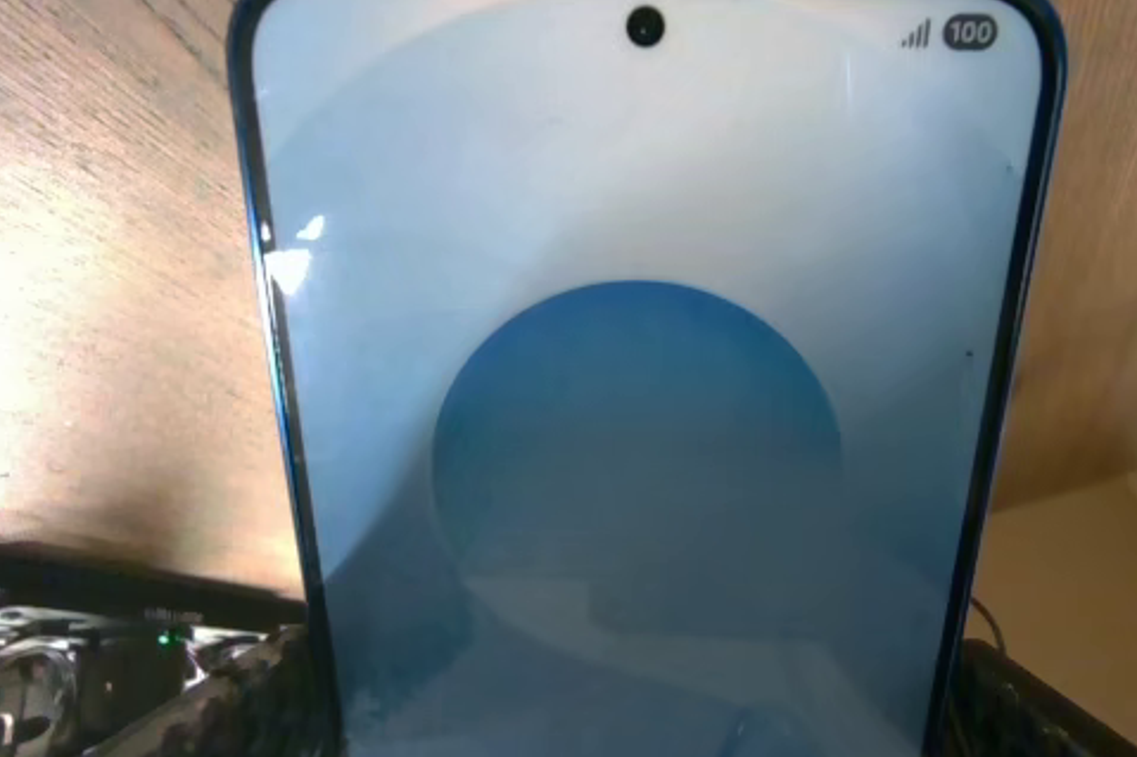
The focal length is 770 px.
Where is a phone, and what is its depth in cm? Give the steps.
Pixel: (646, 200)
Opposite edges: (278, 403), (1005, 403)
Size in pixels = 1005 - 278 = 727 px
True size ≈ 7.2 cm
Distance from the camera = focal length × true size / size in pixels = 770 × 7.2 / 727 = 7.6 cm
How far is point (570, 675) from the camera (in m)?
0.089
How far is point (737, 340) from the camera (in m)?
0.074
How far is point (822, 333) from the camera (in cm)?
7.4
